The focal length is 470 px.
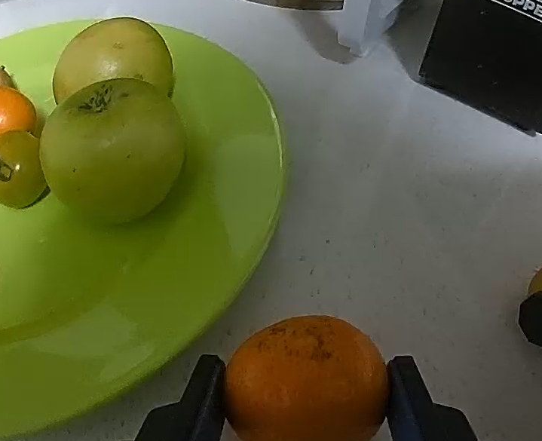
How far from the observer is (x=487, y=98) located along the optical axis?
0.229 m

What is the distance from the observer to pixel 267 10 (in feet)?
0.958

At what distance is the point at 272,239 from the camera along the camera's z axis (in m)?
0.170

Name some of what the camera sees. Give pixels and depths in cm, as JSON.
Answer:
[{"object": "orange", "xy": [307, 390], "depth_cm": 9.5}, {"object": "tabletop", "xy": [462, 228], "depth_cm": 18.1}]

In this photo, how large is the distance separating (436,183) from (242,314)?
106mm

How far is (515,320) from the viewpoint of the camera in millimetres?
155

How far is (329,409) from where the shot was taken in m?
0.095

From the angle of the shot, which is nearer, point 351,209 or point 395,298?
point 395,298

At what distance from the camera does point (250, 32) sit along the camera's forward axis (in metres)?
0.270

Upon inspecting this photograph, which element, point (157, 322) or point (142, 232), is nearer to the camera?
point (157, 322)

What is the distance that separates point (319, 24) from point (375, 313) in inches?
8.13

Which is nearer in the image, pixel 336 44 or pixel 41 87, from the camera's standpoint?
pixel 41 87

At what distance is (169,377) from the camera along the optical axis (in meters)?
0.134

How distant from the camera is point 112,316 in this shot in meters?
0.131

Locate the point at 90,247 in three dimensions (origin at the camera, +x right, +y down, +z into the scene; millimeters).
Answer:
(-64, 9, 155)

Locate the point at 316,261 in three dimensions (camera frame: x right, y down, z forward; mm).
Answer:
(16, 15, 166)

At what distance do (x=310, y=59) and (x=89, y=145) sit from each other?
159 millimetres
